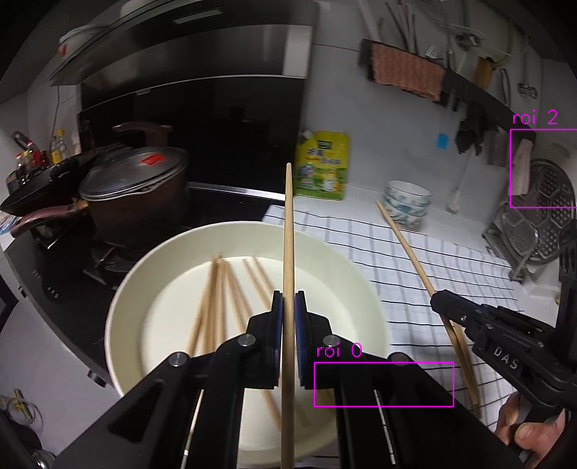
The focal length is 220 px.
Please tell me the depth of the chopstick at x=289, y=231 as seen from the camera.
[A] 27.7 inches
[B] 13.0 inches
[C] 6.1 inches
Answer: C
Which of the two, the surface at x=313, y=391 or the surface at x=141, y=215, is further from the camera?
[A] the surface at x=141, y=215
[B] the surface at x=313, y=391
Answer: A
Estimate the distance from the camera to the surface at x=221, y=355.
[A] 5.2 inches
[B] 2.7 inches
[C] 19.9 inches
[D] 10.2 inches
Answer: B
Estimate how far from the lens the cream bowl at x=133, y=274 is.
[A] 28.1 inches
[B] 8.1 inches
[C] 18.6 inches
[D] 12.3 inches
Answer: B
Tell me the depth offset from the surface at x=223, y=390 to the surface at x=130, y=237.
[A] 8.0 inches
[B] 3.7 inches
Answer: A
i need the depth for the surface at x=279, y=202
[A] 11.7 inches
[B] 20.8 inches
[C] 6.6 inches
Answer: B
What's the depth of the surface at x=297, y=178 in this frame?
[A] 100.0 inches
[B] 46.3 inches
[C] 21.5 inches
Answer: C
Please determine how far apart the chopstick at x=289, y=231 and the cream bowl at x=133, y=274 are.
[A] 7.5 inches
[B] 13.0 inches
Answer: A
